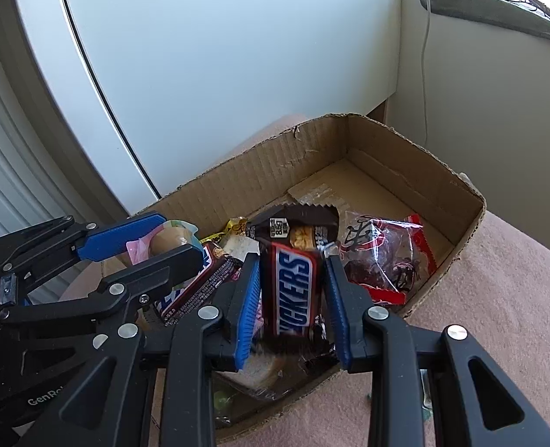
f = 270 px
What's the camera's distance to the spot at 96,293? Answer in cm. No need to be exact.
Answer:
About 9 centimetres from the camera.
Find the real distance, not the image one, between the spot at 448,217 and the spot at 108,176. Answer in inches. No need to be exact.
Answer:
approx 13 inches
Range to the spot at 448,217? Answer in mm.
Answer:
About 192 millimetres.
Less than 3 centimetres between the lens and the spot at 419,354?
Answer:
nope
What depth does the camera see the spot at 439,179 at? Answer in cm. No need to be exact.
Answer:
Roughly 18 centimetres.
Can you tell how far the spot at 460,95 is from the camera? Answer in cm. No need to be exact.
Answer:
That's 44 centimetres.
